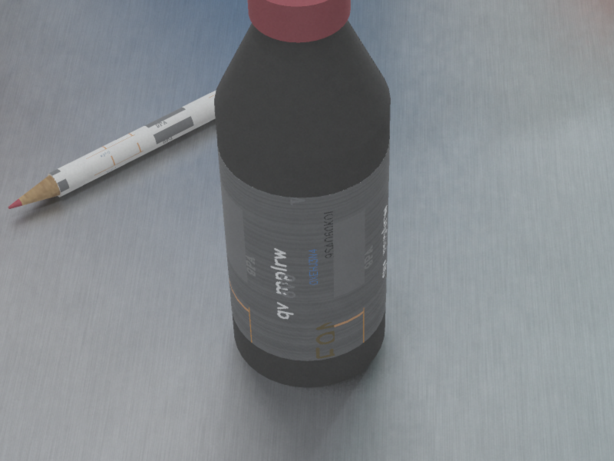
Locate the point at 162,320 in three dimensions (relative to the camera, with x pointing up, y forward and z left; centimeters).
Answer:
(-3.3, 56.6, 5.2)

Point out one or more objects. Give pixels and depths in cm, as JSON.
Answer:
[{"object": "bottle", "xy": [305, 193], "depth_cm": 47.4}]

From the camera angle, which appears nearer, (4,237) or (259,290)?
(259,290)

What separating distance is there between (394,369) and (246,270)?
72mm

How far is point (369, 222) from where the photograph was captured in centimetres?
49.7

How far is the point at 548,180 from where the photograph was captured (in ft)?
2.005

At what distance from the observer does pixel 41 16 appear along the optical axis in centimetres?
68.7

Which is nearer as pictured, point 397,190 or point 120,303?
point 120,303

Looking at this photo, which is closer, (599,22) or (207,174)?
(207,174)

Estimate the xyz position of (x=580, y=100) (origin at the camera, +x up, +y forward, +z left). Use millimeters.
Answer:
(53, 642, -112)

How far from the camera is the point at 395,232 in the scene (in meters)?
0.594

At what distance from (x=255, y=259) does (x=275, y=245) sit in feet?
0.043

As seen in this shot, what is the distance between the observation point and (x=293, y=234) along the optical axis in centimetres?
48.8

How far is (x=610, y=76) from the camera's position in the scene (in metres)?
0.652

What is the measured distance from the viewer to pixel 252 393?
54.3cm

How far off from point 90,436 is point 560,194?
0.673 feet

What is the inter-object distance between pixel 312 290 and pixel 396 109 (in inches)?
6.10

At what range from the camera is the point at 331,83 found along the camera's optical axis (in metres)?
0.457
